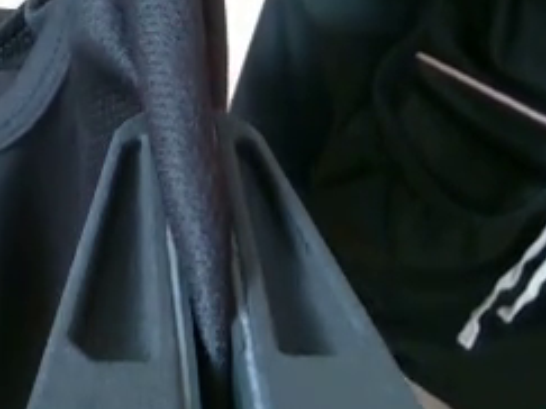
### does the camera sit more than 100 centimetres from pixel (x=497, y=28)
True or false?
false

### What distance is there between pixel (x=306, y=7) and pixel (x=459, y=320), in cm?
~25.1 centimetres

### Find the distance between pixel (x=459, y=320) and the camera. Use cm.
~56.5 centimetres

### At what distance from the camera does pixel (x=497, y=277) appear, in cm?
~52.5 centimetres

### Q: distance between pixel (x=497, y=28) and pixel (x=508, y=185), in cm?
~10.5 centimetres

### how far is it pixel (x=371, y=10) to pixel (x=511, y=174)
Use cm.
~14.3 centimetres

